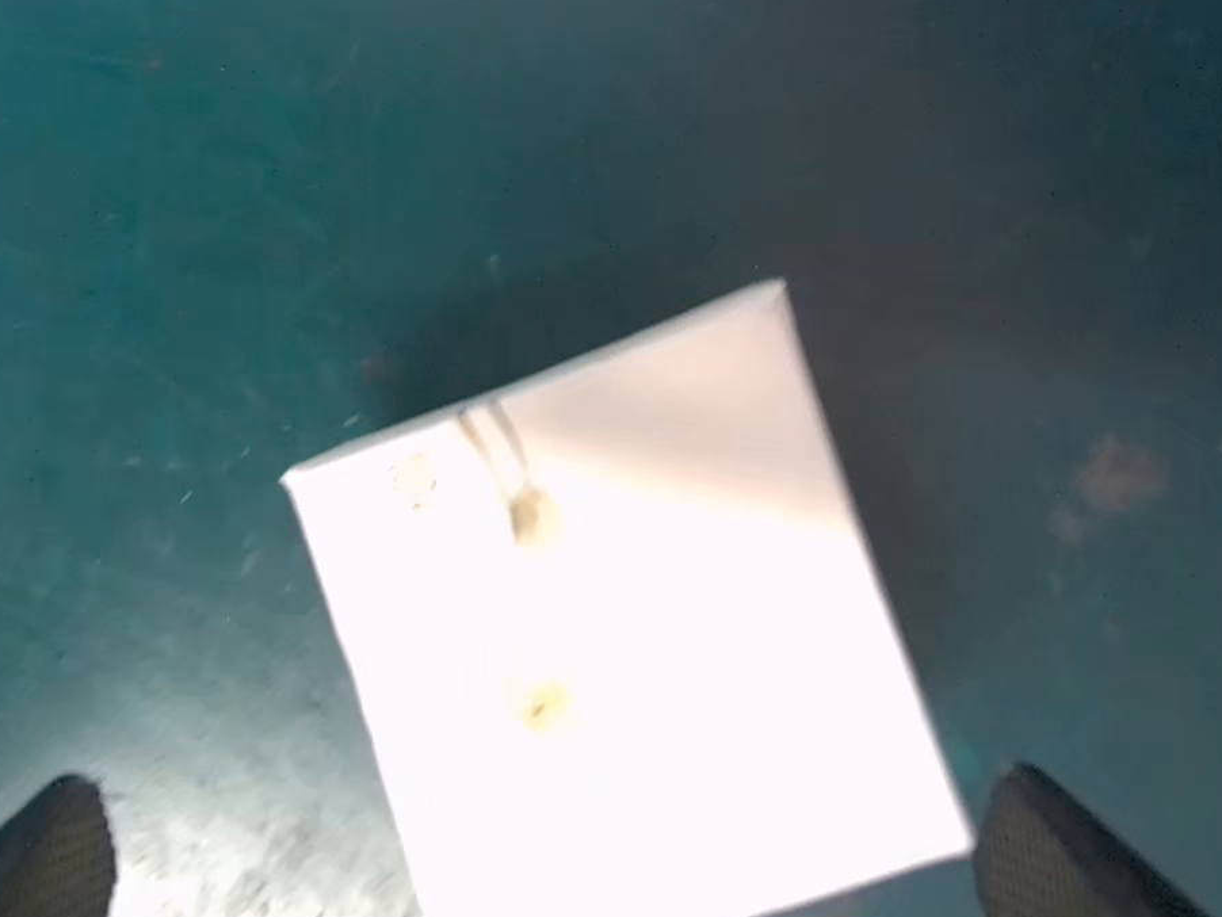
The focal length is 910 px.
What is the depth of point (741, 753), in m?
0.146
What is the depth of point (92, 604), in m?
0.195
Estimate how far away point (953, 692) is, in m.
0.177
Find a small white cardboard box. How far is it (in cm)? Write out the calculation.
Pixel: (653, 744)
Endpoints: (369, 727), (871, 566)
Size in pixels = √((871 - 369)² + (727 - 566)²) = 527 px
Actual size ≈ 8.6 cm
Depth = focal length · actual size / size in pixels = 910 · 8.6 / 527 = 14.9 cm
